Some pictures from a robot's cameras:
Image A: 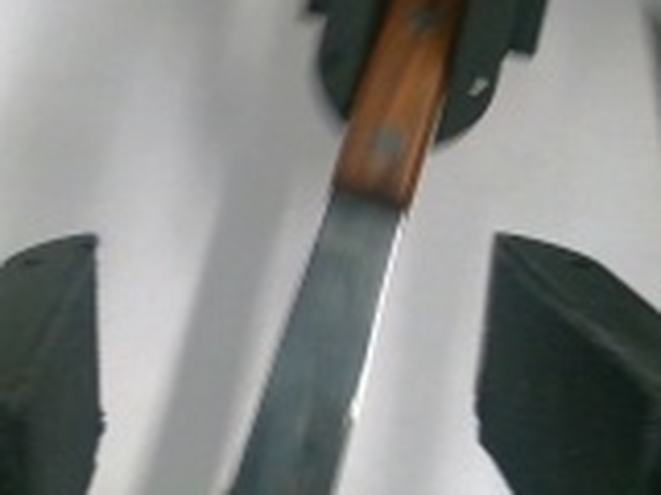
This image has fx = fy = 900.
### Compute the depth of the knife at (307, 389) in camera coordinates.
Approx. 12.1 cm.

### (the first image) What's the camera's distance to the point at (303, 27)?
Approx. 25.2 cm.

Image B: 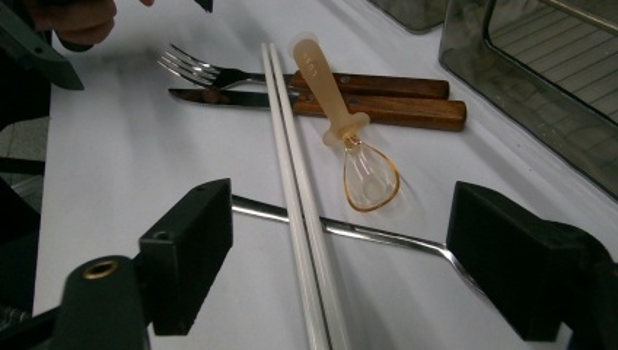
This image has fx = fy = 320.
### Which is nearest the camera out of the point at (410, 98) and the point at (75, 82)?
The point at (75, 82).

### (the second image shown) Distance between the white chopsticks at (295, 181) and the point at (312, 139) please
Approx. 3.1 cm.

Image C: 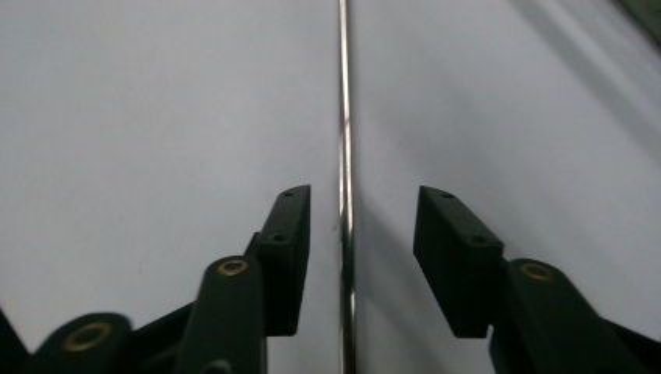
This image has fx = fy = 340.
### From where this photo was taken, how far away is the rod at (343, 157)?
Approx. 13.1 cm.

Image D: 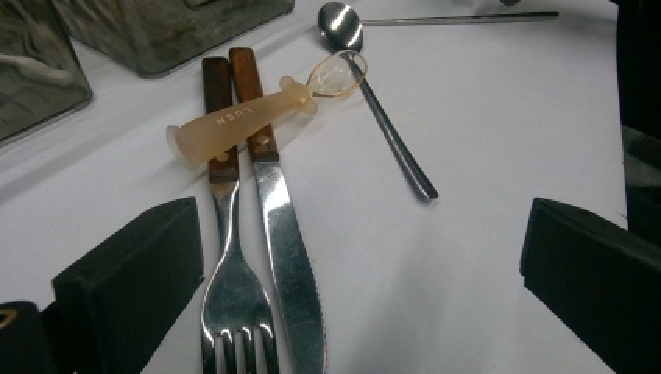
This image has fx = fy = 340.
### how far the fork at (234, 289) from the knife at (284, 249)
Approx. 2.4 cm.

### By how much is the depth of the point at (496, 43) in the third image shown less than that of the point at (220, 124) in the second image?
7.7 cm.

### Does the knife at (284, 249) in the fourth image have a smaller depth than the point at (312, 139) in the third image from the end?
Yes.

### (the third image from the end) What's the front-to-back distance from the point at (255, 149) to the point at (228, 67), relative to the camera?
Approx. 5.3 cm.

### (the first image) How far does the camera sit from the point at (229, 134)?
Approx. 22.5 cm.

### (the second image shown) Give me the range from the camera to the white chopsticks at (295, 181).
Approx. 17.3 cm.

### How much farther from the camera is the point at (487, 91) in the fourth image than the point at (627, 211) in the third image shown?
12.3 cm.

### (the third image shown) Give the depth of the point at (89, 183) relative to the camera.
Approx. 13.4 cm.

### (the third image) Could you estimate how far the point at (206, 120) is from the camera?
Approx. 13.5 cm.

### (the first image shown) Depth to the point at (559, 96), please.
Approx. 25.1 cm.

